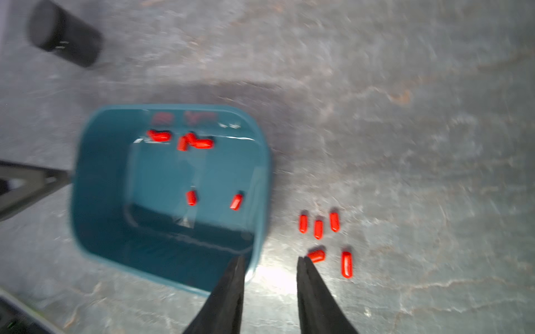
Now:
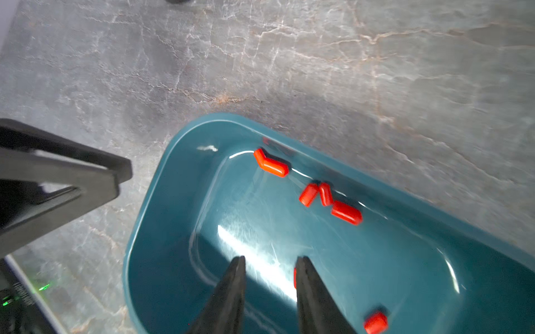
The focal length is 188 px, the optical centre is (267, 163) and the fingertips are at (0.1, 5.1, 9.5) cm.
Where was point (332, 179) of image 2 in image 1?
[191, 127]
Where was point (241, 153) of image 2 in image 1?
[142, 138]
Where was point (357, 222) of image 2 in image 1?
[211, 146]
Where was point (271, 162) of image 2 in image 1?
[158, 134]
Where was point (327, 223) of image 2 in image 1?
[198, 156]
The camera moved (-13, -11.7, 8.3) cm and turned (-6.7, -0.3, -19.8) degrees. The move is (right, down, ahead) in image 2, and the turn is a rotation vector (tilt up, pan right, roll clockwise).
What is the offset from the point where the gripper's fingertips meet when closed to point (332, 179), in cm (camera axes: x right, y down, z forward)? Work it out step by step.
Same point in image 1: (191, 127)
Lens distortion: small
Without the rotation = (191, 127) rotated by (6.7, 0.3, 19.8) degrees = (210, 79)
Shift in x = 210 - 332 = -122 px
Pixels from centre = 210 - 267 = -57 px
Depth = (focal length * move right - pixels from centre * move ahead) / shift = (188 * (-13) - (-57) * 8.3) / (-122) = (-2444 - (-473.1)) / (-122) = -1970.9 / (-122) = 16.2 cm
Right of the camera = (x - centre x) * depth / focal length = (332 - 267) * 16.2 / 188 = 5.6 cm
Down from the camera = (y - centre y) * depth / focal length = (179 - 163) * 16.2 / 188 = 1.4 cm
Offset = (right, down, depth) - fingertips = (5.6, 1.4, 16.2) - (0.1, 5.1, 9.5) = (5.5, -3.7, 6.7) cm
Between the fingers? no
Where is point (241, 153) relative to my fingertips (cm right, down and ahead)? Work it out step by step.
Same point in image 1: (142, 138)
Lens distortion: small
Without the rotation = (142, 138) rotated by (6.7, 0.3, 19.8) degrees = (159, 73)
Shift in x = 159 - 241 = -82 px
Pixels from centre = 159 - 267 = -108 px
Depth = (focal length * move right - pixels from centre * move ahead) / shift = (188 * (-13) - (-108) * 8.3) / (-82) = (-2444 - (-896.4)) / (-82) = -1547.6 / (-82) = 18.9 cm
Right of the camera = (x - centre x) * depth / focal length = (241 - 267) * 18.9 / 188 = -2.6 cm
Down from the camera = (y - centre y) * depth / focal length = (153 - 163) * 18.9 / 188 = -1.0 cm
Offset = (right, down, depth) - fingertips = (-2.6, -1.0, 18.9) - (0.1, 5.1, 9.5) = (-2.7, -6.1, 9.4) cm
Between the fingers? no
